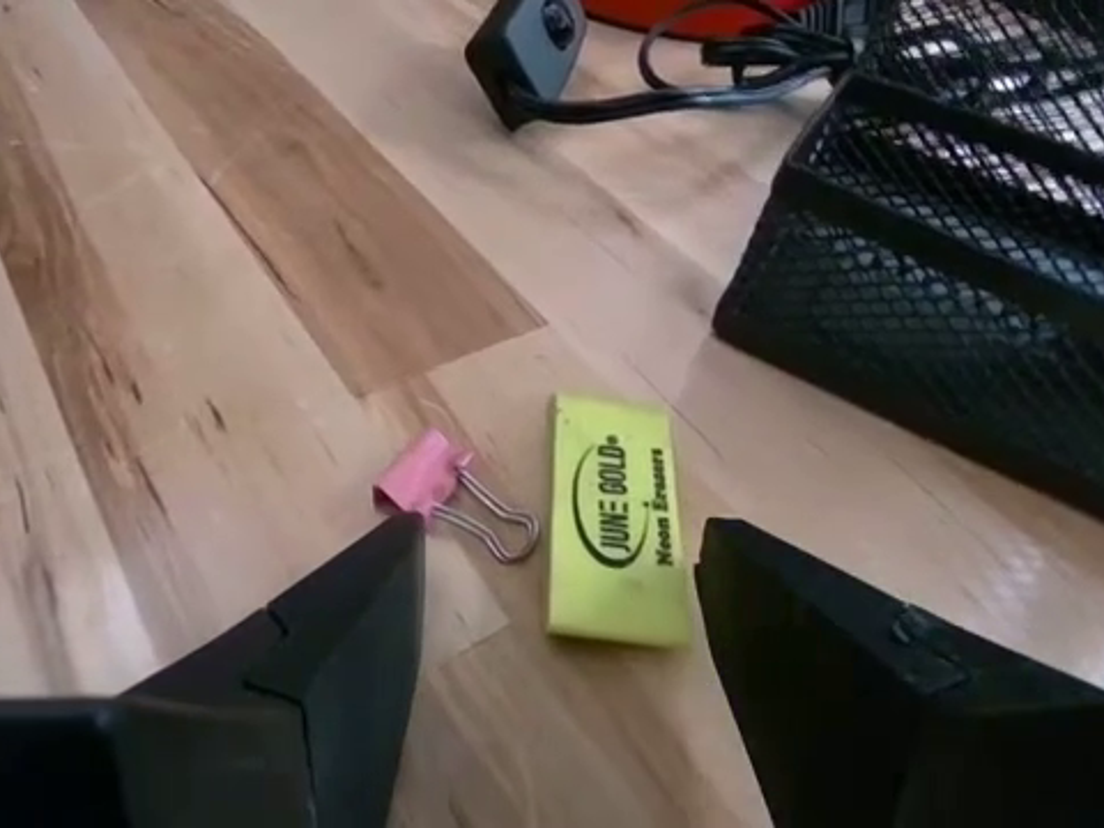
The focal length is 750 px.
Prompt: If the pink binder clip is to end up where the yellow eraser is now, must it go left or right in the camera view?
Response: Right

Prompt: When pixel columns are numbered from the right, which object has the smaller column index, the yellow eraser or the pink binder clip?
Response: The yellow eraser

